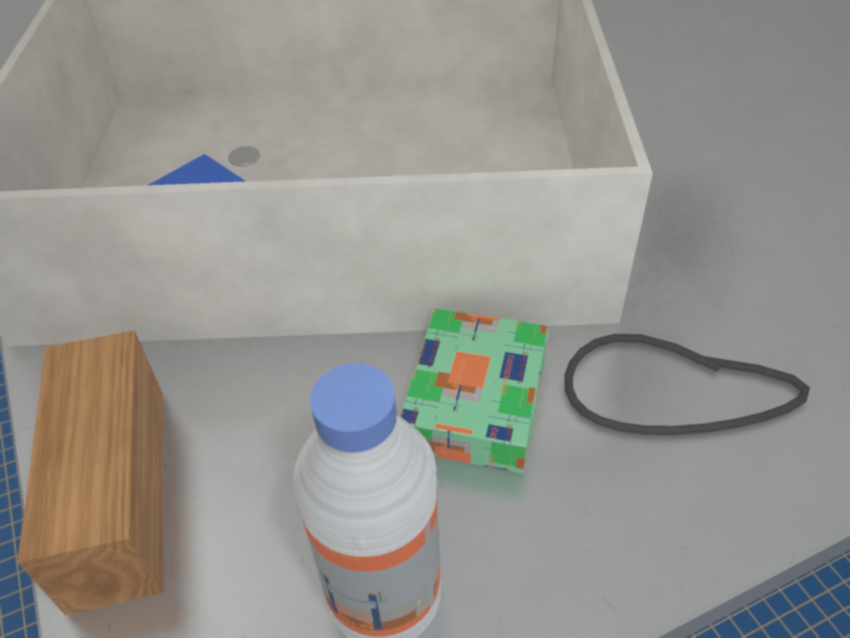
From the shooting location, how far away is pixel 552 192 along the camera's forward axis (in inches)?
17.19

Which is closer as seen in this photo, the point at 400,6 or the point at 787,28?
the point at 400,6

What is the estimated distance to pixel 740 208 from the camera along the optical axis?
1.936 feet

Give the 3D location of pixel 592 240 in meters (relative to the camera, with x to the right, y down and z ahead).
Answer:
(0.098, -0.046, 0.463)

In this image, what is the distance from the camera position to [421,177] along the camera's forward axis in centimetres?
43.2

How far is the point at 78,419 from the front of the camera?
1.330ft

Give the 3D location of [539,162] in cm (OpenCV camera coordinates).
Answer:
(9.1, -12.4, 63.1)

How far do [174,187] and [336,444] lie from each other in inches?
8.65

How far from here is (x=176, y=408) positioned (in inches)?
18.93

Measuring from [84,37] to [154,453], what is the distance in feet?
1.26

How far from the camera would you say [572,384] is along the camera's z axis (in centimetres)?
47.8

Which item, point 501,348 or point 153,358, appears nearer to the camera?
point 501,348

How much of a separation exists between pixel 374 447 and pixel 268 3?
494mm

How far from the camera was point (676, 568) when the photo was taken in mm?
403

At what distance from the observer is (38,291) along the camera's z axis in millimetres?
484

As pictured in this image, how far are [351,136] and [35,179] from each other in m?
0.24

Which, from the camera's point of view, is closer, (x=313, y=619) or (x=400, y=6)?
(x=313, y=619)

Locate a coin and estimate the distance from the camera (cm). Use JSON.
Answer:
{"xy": [243, 156], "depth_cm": 64.6}
